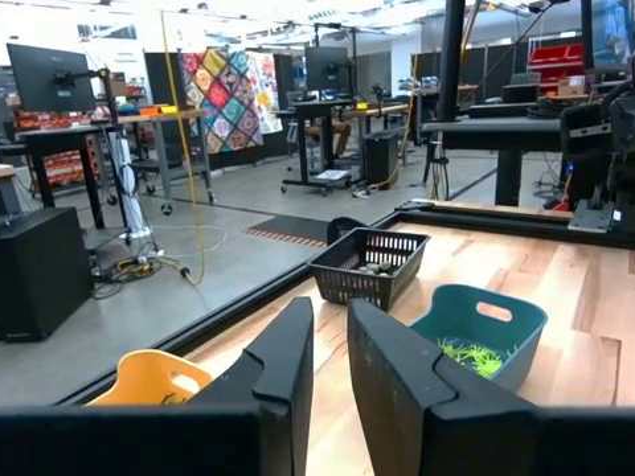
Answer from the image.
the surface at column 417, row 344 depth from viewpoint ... 0.08m
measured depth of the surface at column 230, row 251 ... 3.17m
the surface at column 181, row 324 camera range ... 2.18m
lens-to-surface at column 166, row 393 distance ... 0.33m
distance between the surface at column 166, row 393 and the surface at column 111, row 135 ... 3.40m
